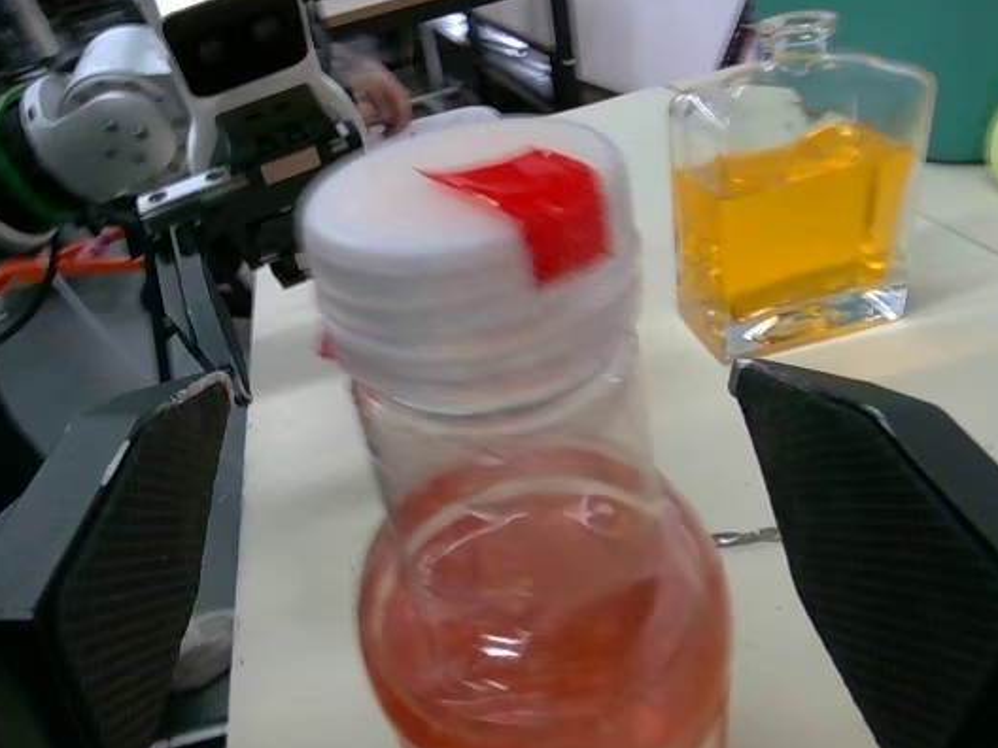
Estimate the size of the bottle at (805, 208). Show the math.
Real span ≈ 14.3 cm
Opposite edges: (797, 14), (812, 340)
Span in the image = √((812 − 797)² + (340 − 14)²) = 326 px
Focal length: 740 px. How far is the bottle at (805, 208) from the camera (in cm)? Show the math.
Distance from the camera = focal length × real span ÷ span in the image = 740 × 14.3 ÷ 326 = 32.5 cm
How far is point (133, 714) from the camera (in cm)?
6.8
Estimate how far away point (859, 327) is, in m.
0.342
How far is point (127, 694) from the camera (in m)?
0.067
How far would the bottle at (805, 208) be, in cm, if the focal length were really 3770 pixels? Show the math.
Distance from the camera = focal length × real span ÷ span in the image = 3770 × 14.3 ÷ 326 = 165.4 cm
